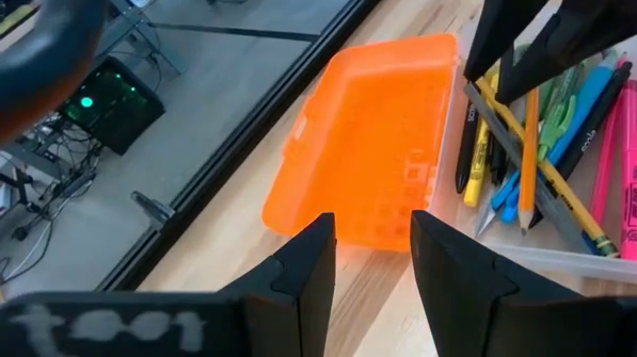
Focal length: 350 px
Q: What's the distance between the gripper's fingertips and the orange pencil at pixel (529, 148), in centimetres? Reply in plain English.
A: Distance from the fingertips to the orange pencil at pixel (529, 148): 16.1 cm.
